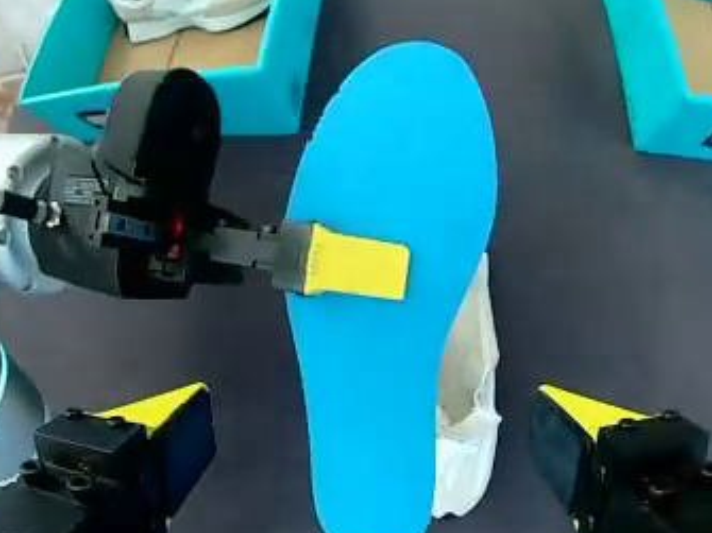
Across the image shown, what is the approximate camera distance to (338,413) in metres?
0.19

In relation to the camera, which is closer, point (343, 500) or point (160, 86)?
point (160, 86)

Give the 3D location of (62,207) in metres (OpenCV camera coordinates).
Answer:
(-0.137, -0.025, 0.175)

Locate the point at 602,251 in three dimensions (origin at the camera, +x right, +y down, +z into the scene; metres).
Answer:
(0.274, -0.013, 0.445)

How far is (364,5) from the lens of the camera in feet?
1.74

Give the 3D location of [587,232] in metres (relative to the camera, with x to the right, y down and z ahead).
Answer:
(0.257, -0.034, 0.450)

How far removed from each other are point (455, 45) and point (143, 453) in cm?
55.7

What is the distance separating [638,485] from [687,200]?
52.6 cm

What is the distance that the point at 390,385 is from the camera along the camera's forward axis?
7.30 inches

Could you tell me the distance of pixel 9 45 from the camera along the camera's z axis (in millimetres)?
1746

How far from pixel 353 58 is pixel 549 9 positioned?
0.28 m

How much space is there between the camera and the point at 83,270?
17.5 centimetres

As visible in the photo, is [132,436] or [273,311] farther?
[273,311]

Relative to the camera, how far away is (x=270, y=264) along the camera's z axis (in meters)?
0.17

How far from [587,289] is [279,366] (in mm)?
348

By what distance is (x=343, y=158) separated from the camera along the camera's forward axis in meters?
0.19

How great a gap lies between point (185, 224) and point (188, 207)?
3.3 cm

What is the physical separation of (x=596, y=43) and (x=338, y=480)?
1.917ft

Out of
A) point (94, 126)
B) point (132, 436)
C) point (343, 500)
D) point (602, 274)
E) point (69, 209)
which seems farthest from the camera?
point (94, 126)

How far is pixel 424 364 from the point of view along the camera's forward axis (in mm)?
182

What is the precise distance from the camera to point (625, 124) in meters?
0.46

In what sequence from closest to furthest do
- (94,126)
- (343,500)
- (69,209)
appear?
1. (69,209)
2. (343,500)
3. (94,126)
